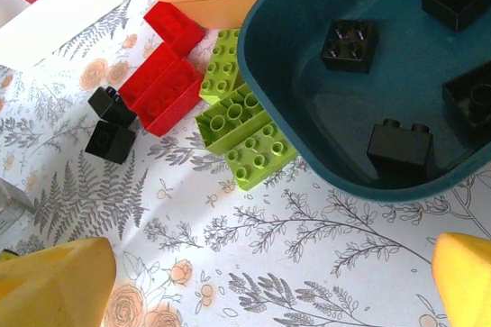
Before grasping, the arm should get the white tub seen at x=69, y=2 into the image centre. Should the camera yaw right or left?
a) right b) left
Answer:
b
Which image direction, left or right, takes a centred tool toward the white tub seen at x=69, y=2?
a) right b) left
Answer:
b
